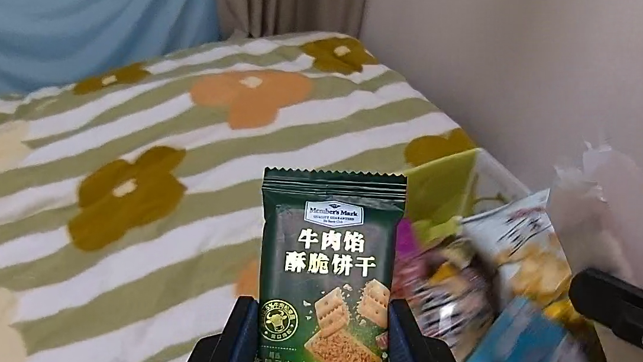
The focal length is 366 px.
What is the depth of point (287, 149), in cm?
84.4
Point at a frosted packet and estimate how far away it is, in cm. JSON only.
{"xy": [614, 214], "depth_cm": 12.2}
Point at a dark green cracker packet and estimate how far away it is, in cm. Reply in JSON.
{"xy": [330, 279], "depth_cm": 11.7}
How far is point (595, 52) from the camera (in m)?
0.631
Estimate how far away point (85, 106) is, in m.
0.829
